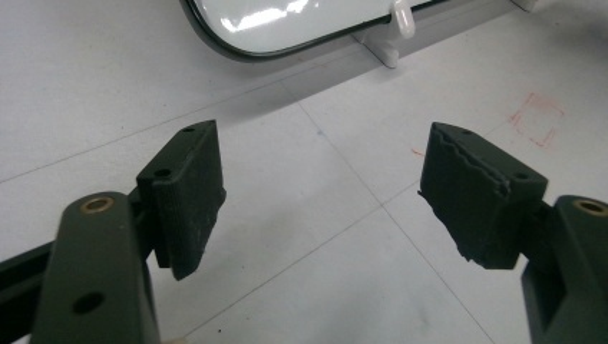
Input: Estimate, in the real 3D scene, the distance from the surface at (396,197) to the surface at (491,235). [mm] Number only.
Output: 78
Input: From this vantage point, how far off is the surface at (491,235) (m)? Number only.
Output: 0.078
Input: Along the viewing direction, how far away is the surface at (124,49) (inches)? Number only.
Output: 7.0
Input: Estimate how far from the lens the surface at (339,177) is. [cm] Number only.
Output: 15.6
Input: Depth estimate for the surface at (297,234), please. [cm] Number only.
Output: 13.7
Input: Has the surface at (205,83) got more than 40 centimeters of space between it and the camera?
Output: no
